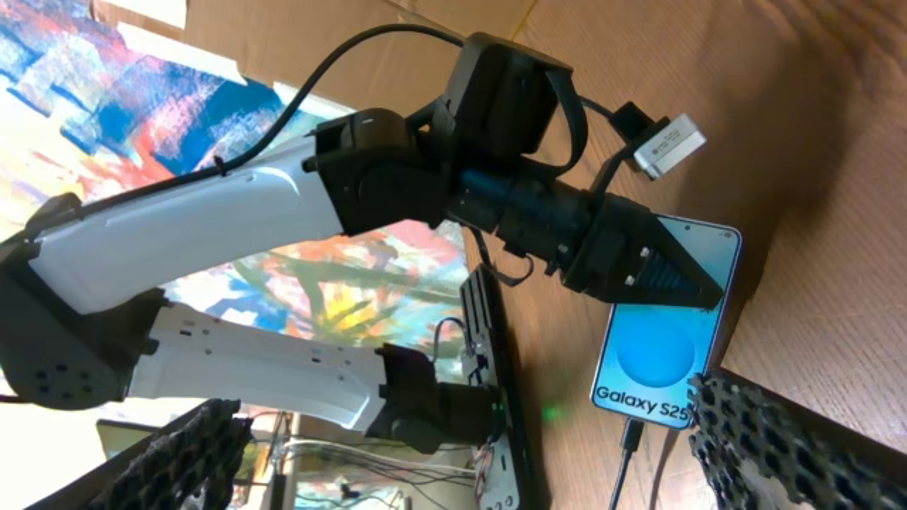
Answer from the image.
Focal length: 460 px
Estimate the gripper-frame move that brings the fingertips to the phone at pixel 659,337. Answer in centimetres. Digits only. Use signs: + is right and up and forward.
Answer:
[14.3, -11.3, 19.1]
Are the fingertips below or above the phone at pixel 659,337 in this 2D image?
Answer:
below
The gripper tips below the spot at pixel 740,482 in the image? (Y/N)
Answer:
N
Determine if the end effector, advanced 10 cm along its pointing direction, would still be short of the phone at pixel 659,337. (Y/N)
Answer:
Y
